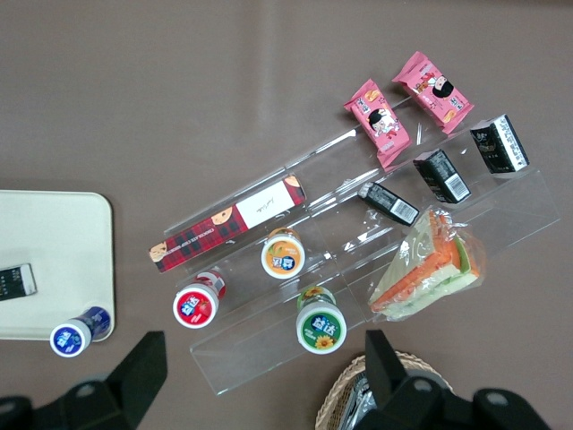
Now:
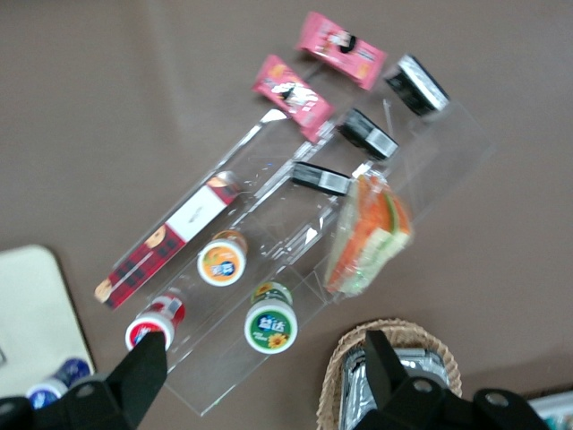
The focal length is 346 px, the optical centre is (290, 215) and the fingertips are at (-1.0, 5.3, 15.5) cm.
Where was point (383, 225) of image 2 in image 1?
[455, 263]
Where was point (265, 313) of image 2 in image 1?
[321, 313]
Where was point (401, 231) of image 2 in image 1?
[471, 272]
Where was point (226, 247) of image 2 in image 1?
[292, 243]
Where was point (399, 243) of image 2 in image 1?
[466, 283]
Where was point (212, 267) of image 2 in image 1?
[274, 258]
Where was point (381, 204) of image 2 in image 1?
[452, 243]
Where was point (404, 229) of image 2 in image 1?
[474, 271]
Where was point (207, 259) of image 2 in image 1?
[271, 249]
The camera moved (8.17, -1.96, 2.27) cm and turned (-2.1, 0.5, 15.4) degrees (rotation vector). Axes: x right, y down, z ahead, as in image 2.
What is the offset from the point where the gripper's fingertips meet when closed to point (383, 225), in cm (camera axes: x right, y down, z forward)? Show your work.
Same point in image 1: (455, 263)
Lens distortion: small
Without the rotation = (455, 263) rotated by (2.1, -0.5, -15.4) degrees = (456, 205)
Shift in x = 456 - 383 = 73 px
Pixels from centre = 456 - 290 = 166 px
Depth = (focal length × move right - pixels from centre × move ahead) / shift = (346 × 8.17 - 166 × 2.27) / 73 = (2826.82 - 376.82) / 73 = 2450 / 73 = 33.6 cm
Right of the camera = (x - centre x) × depth / focal length = (383 - 290) × 33.6 / 346 = 9.0 cm
Down from the camera = (y - centre y) × depth / focal length = (225 - 215) × 33.6 / 346 = 1.0 cm
Offset = (right, down, depth) - fingertips = (9.0, 1.0, 33.6) - (-1.0, 5.3, 15.5) = (10.0, -4.3, 18.1) cm
Would the fingertips close on that exact spot? no
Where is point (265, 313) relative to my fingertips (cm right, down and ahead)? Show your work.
Same point in image 1: (321, 313)
Lens distortion: small
Without the rotation = (321, 313) rotated by (2.1, -0.5, -15.4) degrees = (341, 288)
Shift in x = 341 - 265 = 76 px
Pixels from centre = 341 - 290 = 51 px
Depth = (focal length × move right - pixels from centre × move ahead) / shift = (346 × 8.17 - 51 × 2.27) / 76 = (2826.82 - 115.77) / 76 = 2711.05 / 76 = 35.7 cm
Right of the camera = (x - centre x) × depth / focal length = (265 - 290) × 35.7 / 346 = -2.6 cm
Down from the camera = (y - centre y) × depth / focal length = (313 - 215) × 35.7 / 346 = 10.1 cm
Offset = (right, down, depth) - fingertips = (-2.6, 10.1, 35.7) - (-1.0, 5.3, 15.5) = (-1.6, 4.8, 20.2) cm
Would the fingertips close on that exact spot? no
